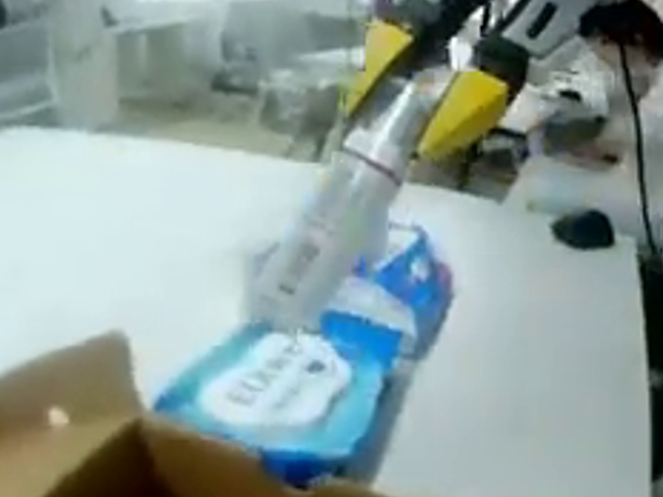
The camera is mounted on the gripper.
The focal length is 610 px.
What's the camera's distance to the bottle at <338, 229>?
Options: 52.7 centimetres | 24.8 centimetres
24.8 centimetres
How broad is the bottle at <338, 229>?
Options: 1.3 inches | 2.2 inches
1.3 inches
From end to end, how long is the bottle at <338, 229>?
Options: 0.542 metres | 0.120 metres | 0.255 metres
0.120 metres
